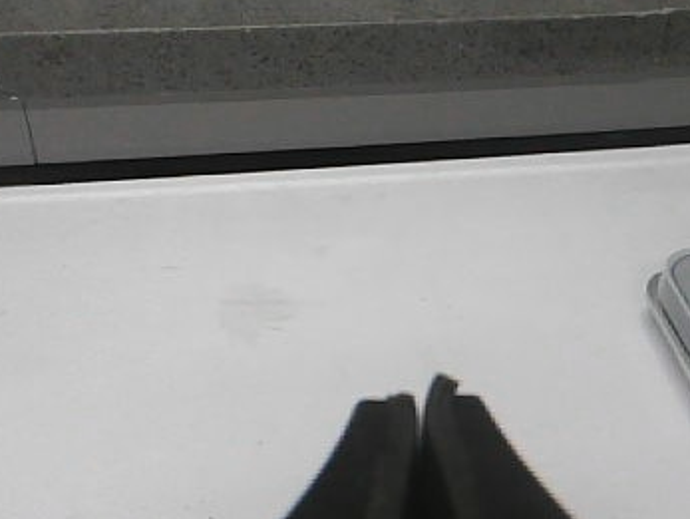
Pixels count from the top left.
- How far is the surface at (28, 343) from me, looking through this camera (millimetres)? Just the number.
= 480
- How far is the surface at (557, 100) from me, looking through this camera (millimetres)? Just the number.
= 609
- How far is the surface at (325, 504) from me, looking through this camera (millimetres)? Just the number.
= 94
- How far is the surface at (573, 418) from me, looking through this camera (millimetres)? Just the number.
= 434
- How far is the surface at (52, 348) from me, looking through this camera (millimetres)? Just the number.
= 477
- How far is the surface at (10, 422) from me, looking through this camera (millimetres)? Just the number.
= 441
